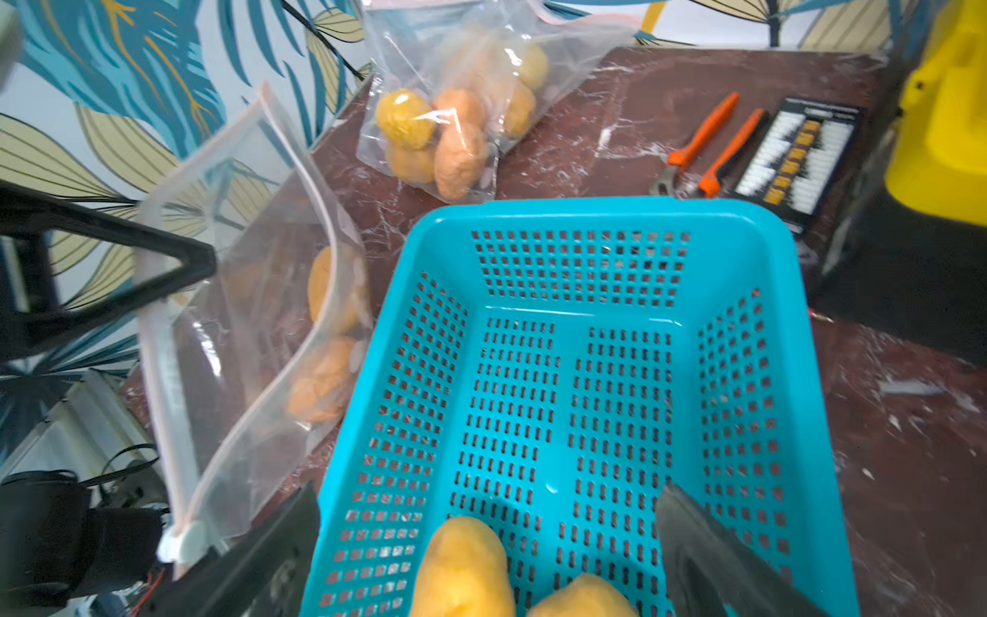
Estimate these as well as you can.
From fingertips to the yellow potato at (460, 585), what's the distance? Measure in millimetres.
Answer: 160
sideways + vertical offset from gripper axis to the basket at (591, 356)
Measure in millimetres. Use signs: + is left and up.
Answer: [-93, -89]
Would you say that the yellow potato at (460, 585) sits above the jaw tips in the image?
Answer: no
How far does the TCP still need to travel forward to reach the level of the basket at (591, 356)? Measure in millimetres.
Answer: 196
